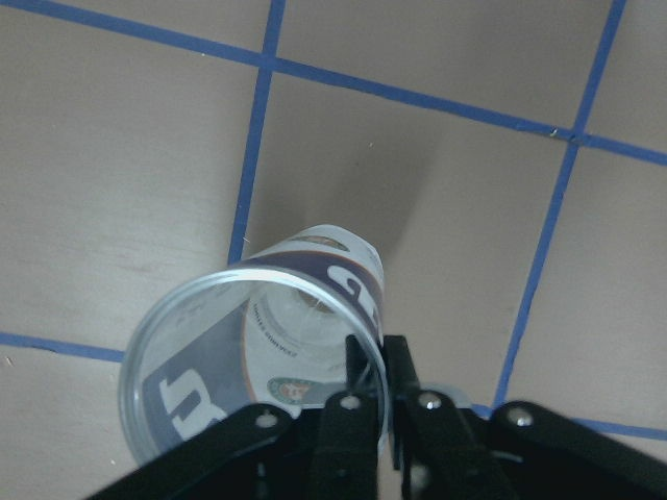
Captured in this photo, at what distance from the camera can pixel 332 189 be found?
36.7 cm

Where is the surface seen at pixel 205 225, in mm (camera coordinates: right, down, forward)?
(-101, -17, 363)

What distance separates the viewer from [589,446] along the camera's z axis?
0.095 metres

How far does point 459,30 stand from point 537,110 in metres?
0.085

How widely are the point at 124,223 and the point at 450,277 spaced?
252mm

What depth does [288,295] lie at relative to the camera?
0.812 ft

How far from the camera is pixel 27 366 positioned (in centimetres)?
37.1

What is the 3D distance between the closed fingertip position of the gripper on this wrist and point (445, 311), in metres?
0.249

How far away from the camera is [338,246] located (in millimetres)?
232

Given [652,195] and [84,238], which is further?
[652,195]

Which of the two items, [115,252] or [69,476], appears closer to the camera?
[115,252]

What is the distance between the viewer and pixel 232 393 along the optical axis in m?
0.208

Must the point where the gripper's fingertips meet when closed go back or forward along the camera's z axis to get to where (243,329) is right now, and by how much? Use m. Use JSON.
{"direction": "forward", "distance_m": 0.062}

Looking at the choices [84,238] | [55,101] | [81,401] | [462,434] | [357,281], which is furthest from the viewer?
[81,401]

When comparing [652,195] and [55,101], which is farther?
[652,195]

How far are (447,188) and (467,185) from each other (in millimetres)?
16

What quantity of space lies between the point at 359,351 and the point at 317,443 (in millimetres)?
50

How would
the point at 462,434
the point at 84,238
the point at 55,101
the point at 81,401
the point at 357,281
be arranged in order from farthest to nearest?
the point at 81,401 → the point at 84,238 → the point at 55,101 → the point at 357,281 → the point at 462,434

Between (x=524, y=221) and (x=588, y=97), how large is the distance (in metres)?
0.105

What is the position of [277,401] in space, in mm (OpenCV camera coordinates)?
(-29, 69, 220)

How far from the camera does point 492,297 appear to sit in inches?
15.69

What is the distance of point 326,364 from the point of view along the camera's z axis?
24.0cm

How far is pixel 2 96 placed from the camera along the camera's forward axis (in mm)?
330

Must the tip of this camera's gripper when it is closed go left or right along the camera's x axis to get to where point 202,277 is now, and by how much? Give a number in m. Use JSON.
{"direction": "left", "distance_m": 0.059}

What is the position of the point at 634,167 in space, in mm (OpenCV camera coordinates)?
(233, -65, 388)

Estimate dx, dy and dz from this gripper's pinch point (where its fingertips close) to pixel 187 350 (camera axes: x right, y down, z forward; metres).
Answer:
(-0.073, 0.002, 0.034)

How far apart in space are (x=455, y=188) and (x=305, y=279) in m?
0.253
